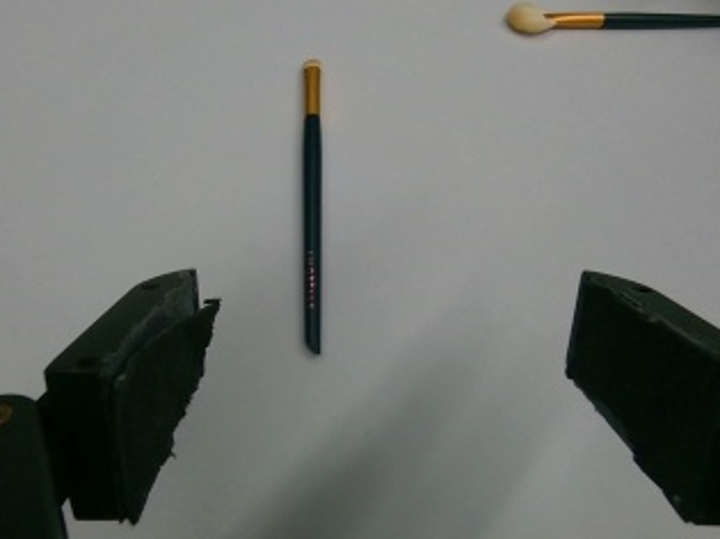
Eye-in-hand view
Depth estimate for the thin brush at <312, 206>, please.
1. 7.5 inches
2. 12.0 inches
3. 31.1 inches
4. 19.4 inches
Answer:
1.
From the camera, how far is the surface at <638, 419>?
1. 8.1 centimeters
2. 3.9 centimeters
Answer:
1.
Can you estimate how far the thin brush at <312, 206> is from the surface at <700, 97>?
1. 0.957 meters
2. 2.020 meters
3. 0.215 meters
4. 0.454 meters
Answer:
3.
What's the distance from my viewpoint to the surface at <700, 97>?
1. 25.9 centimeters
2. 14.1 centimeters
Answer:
1.
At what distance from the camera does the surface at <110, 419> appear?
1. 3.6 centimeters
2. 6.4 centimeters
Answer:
2.
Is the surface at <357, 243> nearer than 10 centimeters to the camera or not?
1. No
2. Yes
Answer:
1.
